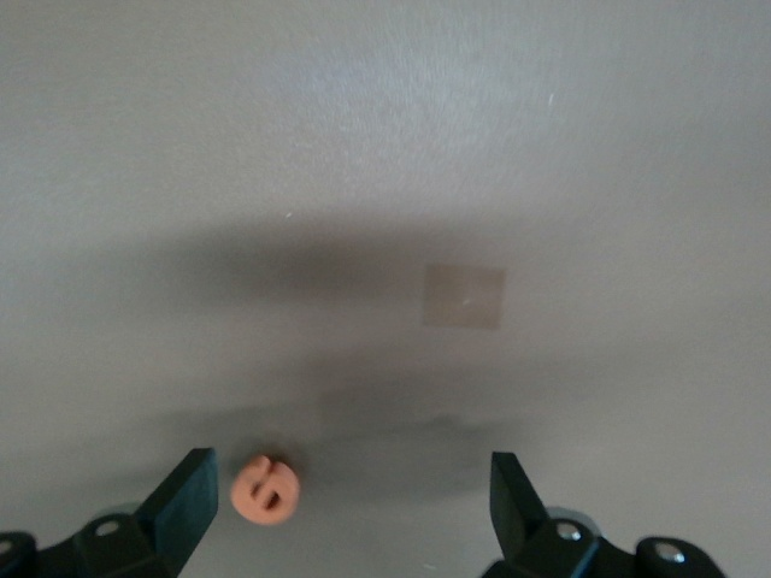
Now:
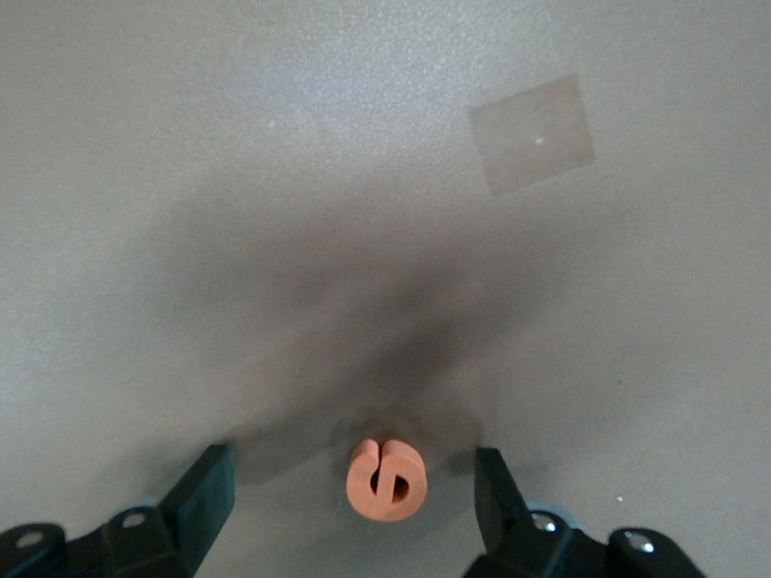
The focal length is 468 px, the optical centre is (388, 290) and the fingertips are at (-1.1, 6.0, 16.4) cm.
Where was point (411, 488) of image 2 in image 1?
[283, 504]
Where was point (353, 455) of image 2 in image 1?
[248, 464]
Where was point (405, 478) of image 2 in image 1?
[280, 496]
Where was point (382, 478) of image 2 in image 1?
[263, 490]
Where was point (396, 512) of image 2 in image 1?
[269, 519]
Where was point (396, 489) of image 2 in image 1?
[272, 502]
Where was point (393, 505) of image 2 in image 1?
[267, 513]
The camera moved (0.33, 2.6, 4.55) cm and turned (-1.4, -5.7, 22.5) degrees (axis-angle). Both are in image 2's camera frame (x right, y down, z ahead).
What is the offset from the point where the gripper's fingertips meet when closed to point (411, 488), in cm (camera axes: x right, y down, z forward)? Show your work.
Match in image 1: (283, 504)
Lens distortion: small, but there's too little parallax to triangulate reliably
Depth ~ 14.4 cm
Right of the camera = (x - centre x) * depth / focal length = (411 - 388) * 14.4 / 468 = 0.7 cm
Down from the camera = (y - centre y) * depth / focal length = (488 - 290) * 14.4 / 468 = 6.1 cm
Offset = (right, down, depth) - fingertips = (0.7, 6.1, 14.4) - (-1.1, 6.0, 16.4) = (1.8, 0.1, -2.0) cm
Between the fingers? yes
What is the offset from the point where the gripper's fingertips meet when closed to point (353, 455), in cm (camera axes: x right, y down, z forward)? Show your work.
Match in image 1: (248, 464)
Lens distortion: small
Without the rotation = (248, 464) rotated by (1.4, 5.7, -22.5) degrees = (370, 479)
Shift in y = 479 - 455 = 24 px
Pixels from centre = 479 - 290 = 189 px
Depth = (focal length * move down - pixels from centre * move ahead) / shift = (468 * 2.6 - 189 * 4.55) / 24 = (1216.8 - 859.95) / 24 = 356.85 / 24 = 14.9 cm
Right of the camera = (x - centre x) * depth / focal length = (353 - 388) * 14.9 / 468 = -1.1 cm
Down from the camera = (y - centre y) * depth / focal length = (455 - 290) * 14.9 / 468 = 5.3 cm
Offset = (right, down, depth) - fingertips = (-1.1, 5.3, 14.9) - (-1.1, 6.0, 16.4) = (0.0, -0.7, -1.5) cm
Between the fingers? yes
